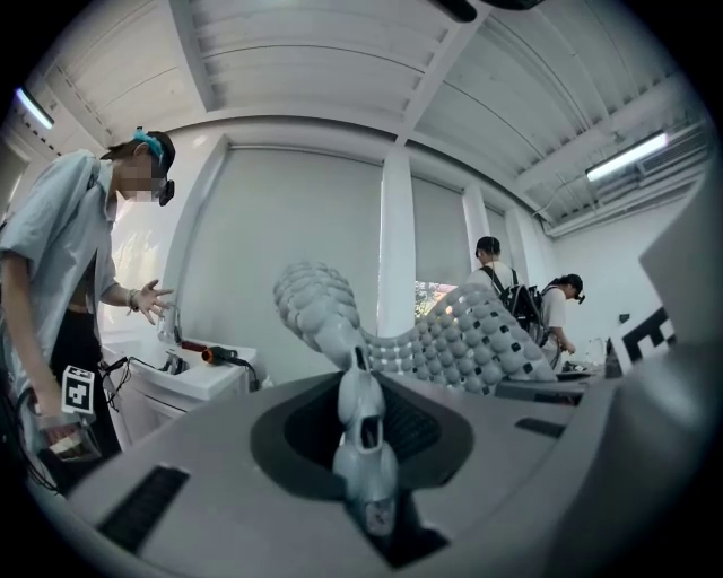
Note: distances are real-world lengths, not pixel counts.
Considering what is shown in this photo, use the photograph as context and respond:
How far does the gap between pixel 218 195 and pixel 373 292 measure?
141.4 cm

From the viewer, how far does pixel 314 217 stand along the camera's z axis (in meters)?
1.162

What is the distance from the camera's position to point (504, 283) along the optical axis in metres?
0.882

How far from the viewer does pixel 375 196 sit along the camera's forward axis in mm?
1319

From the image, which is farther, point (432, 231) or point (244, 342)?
point (432, 231)

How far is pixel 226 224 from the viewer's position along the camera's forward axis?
38.58 inches

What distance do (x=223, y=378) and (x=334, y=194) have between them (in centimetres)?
133.7

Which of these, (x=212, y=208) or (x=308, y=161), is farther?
(x=308, y=161)

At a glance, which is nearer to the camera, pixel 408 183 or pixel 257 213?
pixel 257 213

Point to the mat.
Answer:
(452, 346)

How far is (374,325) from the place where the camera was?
1.212 metres

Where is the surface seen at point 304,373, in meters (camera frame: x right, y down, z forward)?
(-0.383, 0.563, 1.037)

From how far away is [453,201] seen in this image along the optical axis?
1.550m

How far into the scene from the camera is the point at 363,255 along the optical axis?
1.236 meters

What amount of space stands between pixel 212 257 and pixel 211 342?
0.571 meters

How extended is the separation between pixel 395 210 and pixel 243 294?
1.237 meters

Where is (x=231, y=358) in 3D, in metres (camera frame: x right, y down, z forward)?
(-0.589, 0.313, 0.625)

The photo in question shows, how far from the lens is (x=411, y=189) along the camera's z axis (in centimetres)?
141.9
